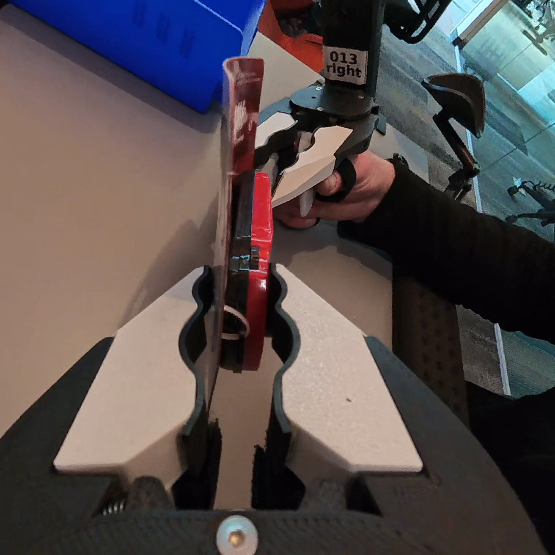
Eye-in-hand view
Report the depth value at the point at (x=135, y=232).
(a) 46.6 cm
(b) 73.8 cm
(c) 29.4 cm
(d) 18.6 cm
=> c
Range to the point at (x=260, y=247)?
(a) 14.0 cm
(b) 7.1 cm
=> a
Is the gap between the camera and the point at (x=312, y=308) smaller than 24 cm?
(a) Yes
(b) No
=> a
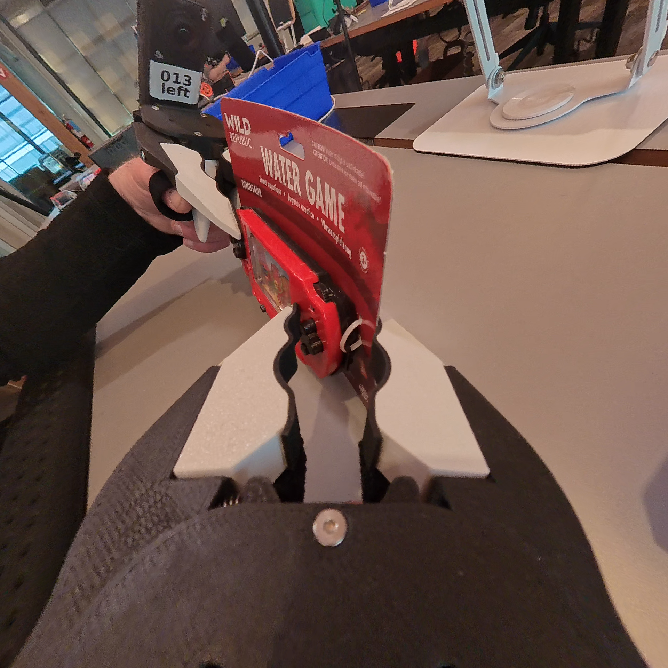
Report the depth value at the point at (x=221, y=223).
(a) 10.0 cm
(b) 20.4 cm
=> b
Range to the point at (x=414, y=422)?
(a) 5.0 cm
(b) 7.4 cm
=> b
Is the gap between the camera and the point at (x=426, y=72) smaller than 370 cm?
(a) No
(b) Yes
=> b
